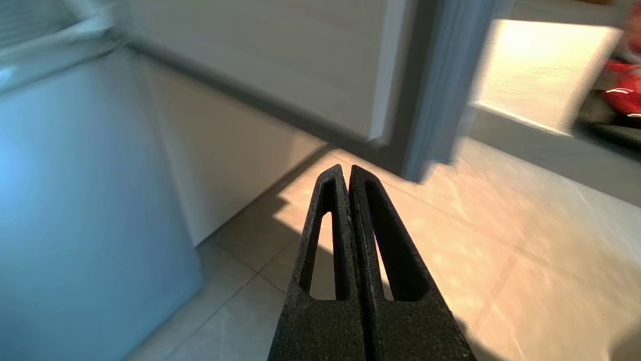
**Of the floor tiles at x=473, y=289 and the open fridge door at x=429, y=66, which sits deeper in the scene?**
floor tiles

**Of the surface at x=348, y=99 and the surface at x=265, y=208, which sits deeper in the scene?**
surface at x=265, y=208

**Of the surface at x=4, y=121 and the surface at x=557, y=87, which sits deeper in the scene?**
surface at x=4, y=121

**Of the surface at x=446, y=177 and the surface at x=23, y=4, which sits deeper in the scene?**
surface at x=446, y=177

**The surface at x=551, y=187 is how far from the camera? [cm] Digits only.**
156.0

